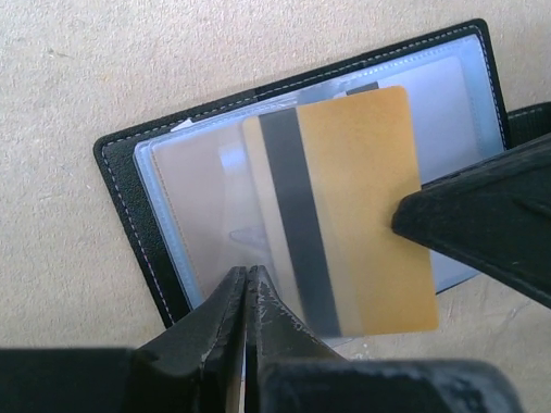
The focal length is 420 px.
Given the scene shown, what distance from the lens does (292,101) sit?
152 mm

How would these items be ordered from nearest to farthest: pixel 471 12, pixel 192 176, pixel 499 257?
pixel 499 257 → pixel 192 176 → pixel 471 12

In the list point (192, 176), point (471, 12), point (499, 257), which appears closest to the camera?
point (499, 257)

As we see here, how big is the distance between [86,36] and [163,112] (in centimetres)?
3.4

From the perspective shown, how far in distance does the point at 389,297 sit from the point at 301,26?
0.339 feet

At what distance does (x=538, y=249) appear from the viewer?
11.7 cm

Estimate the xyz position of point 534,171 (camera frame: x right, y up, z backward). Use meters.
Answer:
(0.070, 0.010, -0.114)

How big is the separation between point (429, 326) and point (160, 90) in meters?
0.13

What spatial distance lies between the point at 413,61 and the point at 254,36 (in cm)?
6.1

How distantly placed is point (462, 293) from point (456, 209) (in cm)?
7.9

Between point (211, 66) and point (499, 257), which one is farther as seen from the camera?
point (211, 66)

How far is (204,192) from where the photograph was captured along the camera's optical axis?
14.5cm

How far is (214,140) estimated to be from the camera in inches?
5.64

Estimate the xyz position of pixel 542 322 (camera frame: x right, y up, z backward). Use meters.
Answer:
(0.129, -0.056, -0.204)

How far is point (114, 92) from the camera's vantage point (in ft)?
0.47

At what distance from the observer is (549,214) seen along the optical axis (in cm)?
11.2

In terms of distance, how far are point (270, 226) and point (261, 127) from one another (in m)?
0.04

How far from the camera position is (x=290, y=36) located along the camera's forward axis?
0.15m

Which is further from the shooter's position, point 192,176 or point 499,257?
point 192,176

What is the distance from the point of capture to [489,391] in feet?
0.10

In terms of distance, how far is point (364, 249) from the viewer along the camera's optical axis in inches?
5.79

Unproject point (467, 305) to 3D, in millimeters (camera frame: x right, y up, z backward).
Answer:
(87, -45, -191)

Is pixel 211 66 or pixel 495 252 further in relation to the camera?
pixel 211 66
